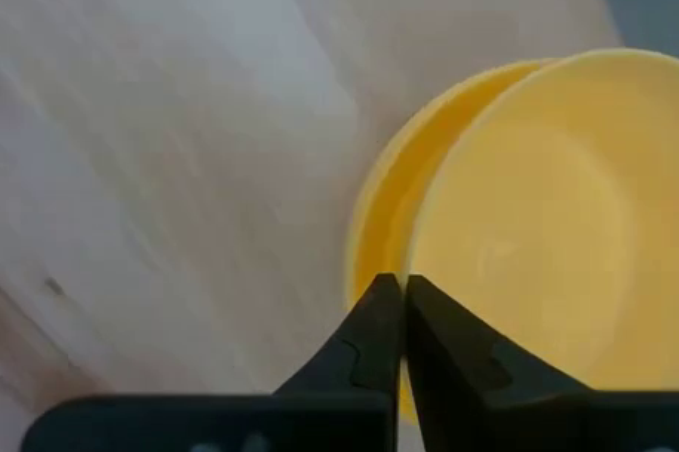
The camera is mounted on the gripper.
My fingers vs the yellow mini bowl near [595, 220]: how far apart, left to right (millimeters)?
67 mm right, more or less.
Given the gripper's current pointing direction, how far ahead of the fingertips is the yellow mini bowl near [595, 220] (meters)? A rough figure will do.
0.05 m ahead.
